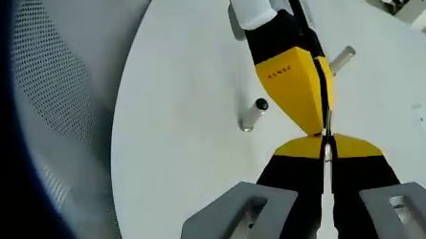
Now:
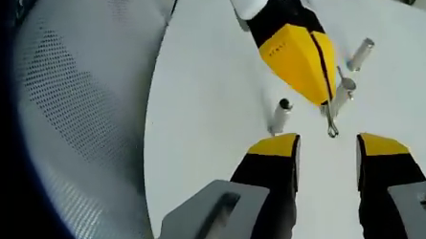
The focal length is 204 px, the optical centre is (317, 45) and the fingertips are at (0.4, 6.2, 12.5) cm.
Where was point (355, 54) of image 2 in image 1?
[334, 61]
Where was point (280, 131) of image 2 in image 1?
[250, 127]
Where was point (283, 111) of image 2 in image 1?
[258, 111]
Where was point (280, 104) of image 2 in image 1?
[256, 103]
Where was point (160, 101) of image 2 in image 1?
[135, 79]
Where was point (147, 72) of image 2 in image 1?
[125, 43]
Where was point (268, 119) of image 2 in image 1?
[239, 115]
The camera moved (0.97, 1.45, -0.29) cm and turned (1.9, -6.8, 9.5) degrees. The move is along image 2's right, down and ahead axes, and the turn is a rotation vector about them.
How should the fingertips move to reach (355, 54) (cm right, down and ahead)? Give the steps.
Same point in image 1: (334, 61)
Lens distortion: small
Corrected for the turn = (334, 61) rotated by (-1.9, 6.8, -9.5) degrees = (362, 63)
Shift in y = 63 - 54 = 9 px, too small to triangulate
Estimated depth ~ 34.8 cm
Right of the camera = (x - centre x) * depth / focal length = (355 - 317) * 34.8 / 204 = 6.5 cm
Down from the camera = (y - centre y) * depth / focal length = (54 - 45) * 34.8 / 204 = 1.5 cm
Offset = (right, down, depth) - fingertips = (6.5, 1.5, 34.8) - (0.4, 6.2, 12.5) = (6.1, -4.7, 22.3) cm
Would closing now pinch that exact spot? no
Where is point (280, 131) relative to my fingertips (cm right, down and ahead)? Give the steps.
Same point in image 1: (250, 127)
Lens distortion: too large to triangulate
Estimated depth ~ 22.2 cm
Right of the camera ~ -4.5 cm
Down from the camera ~ 10.1 cm
Offset = (right, down, depth) - fingertips = (-4.5, 10.1, 22.2) - (0.4, 6.2, 12.5) = (-4.9, 3.9, 9.7) cm
Would closing now pinch that exact spot? no
